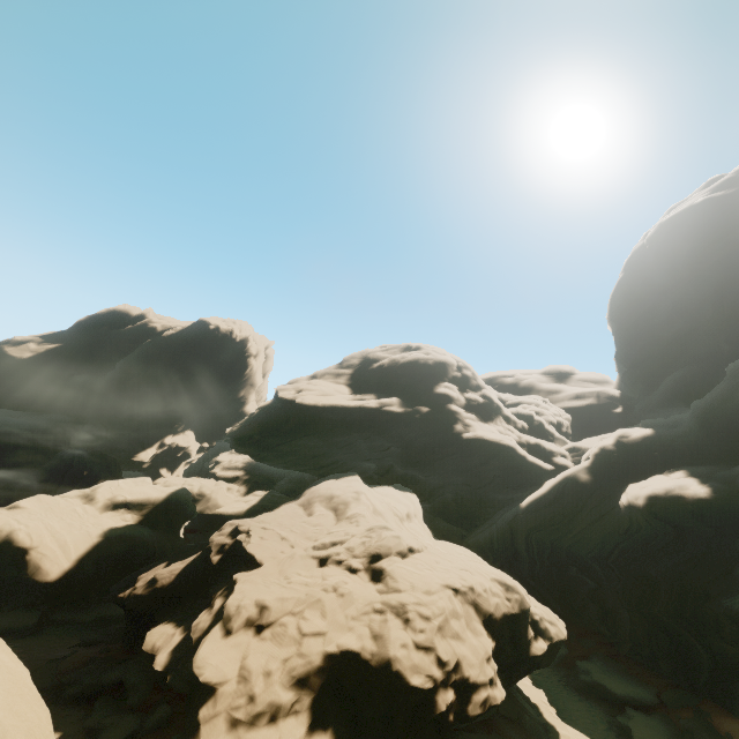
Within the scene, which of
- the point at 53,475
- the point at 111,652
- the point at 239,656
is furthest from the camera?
the point at 53,475

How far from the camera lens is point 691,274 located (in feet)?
156

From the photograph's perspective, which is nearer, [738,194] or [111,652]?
[111,652]

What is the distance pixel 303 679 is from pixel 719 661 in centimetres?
2363

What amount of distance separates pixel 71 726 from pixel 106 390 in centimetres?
5248

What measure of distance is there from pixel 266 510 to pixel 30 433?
3137cm

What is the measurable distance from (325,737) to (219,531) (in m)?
11.5

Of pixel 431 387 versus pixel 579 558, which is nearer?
pixel 579 558

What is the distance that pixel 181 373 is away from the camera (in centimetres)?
5772

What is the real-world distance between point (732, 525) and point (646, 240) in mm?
52265

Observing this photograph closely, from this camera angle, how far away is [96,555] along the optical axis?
25.5 m

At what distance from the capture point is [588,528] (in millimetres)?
28500

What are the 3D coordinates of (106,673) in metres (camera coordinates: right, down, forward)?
(-10.91, 12.64, 15.35)

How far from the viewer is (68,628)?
869 inches

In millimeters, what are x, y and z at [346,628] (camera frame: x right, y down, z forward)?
(-830, 9559, 13625)

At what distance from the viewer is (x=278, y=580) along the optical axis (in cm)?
1575

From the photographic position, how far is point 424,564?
56.7 ft

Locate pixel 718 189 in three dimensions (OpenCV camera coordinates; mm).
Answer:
(46498, -23902, 49188)

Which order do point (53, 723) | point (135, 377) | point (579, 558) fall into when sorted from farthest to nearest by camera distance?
point (135, 377) → point (579, 558) → point (53, 723)

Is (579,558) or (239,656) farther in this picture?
(579,558)

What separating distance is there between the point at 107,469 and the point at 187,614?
42.1m

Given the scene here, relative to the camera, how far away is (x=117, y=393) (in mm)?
56094

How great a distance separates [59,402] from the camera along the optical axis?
55.7 meters
